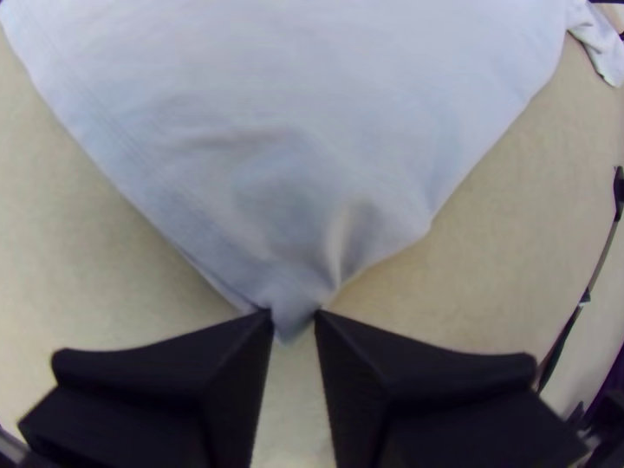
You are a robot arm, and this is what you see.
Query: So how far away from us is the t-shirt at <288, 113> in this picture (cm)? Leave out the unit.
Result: 11.2
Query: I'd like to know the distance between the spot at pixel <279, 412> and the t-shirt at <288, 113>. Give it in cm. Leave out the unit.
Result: 14.3
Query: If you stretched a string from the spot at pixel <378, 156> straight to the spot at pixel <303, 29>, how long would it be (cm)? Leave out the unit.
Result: 6.5
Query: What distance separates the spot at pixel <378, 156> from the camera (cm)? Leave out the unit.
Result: 12.2
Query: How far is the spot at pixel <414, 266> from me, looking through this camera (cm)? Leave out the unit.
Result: 13.9
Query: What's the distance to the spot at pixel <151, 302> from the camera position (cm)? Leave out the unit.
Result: 11.1
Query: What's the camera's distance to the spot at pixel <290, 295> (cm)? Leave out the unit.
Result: 11.7
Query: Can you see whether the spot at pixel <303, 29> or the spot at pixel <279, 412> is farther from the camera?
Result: spot at pixel <279, 412>
